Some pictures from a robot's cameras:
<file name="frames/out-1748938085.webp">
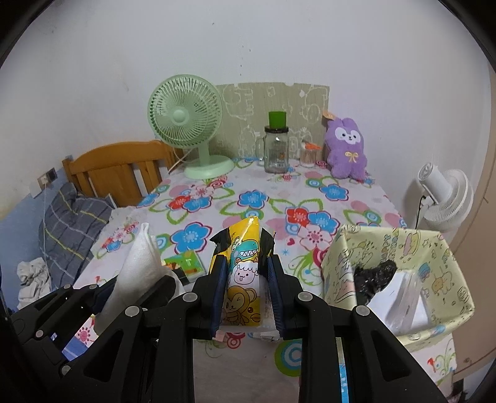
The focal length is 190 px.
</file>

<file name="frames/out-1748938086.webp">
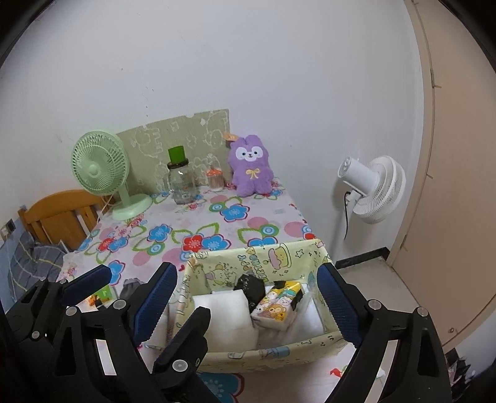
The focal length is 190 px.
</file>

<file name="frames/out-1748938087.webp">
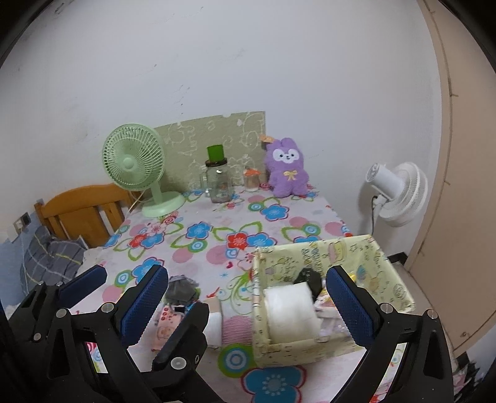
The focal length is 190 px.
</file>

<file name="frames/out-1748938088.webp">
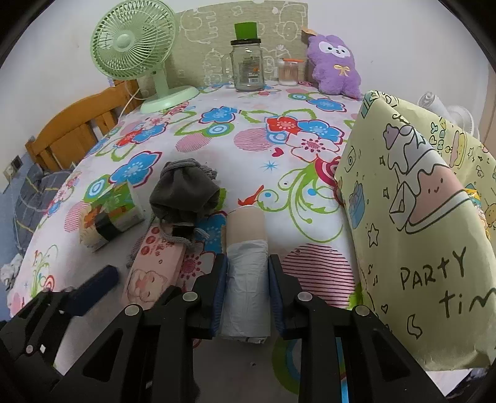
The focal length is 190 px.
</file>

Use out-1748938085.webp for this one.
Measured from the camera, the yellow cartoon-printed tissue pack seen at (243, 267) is 10.6 cm away.
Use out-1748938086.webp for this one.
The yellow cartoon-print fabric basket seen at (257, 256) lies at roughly 27.1 cm from the camera.
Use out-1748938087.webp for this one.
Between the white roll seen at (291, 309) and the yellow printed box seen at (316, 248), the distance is 10.2 cm.
